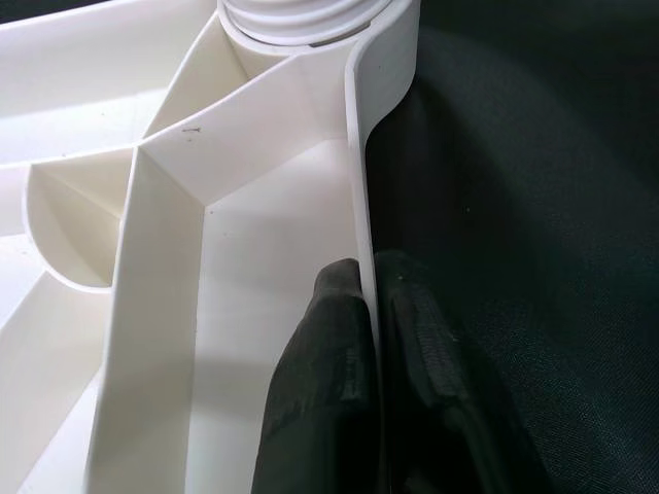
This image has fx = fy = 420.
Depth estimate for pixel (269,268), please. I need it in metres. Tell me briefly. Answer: The camera is separated from pixel (269,268) by 0.14 metres.
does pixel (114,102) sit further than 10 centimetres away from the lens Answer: yes
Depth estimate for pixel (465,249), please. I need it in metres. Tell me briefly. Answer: Relative to the camera, pixel (465,249) sits at a depth of 0.13 metres.
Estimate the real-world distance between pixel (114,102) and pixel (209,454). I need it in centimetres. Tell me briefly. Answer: A string stretched from pixel (114,102) to pixel (209,454) would measure 17 centimetres.
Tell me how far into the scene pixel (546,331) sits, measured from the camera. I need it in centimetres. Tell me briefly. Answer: Looking through the camera, pixel (546,331) is about 11 centimetres away.
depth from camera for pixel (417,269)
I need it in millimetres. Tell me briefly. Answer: Pixel (417,269) is at a depth of 78 millimetres.
